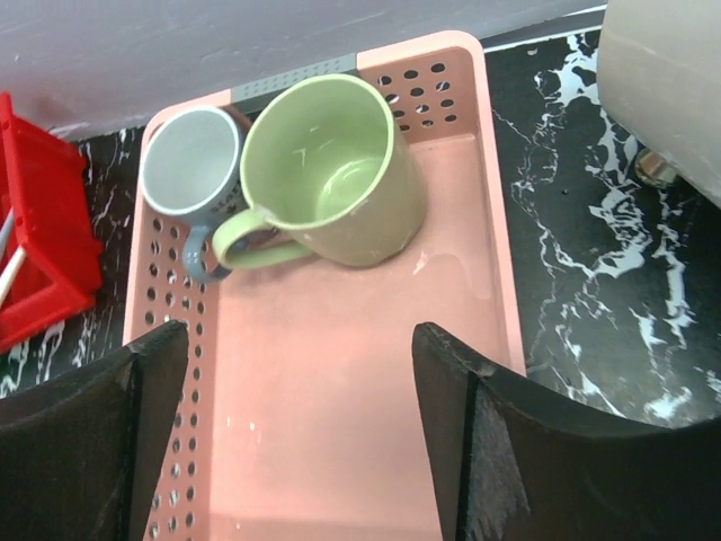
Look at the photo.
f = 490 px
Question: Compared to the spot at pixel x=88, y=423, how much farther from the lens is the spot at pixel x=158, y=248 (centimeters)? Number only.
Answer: 21.5

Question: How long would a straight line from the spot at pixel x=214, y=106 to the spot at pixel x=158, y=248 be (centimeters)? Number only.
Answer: 9.3

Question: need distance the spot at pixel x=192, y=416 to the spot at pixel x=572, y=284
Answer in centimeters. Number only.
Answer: 24.5

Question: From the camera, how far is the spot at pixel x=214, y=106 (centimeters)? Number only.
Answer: 28.9

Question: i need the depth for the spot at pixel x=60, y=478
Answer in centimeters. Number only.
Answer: 7.2

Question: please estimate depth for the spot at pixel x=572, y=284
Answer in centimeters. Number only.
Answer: 28.5

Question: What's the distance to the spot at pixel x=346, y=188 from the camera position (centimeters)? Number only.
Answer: 33.6

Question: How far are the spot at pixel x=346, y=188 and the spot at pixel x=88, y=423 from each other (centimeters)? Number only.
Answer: 27.1

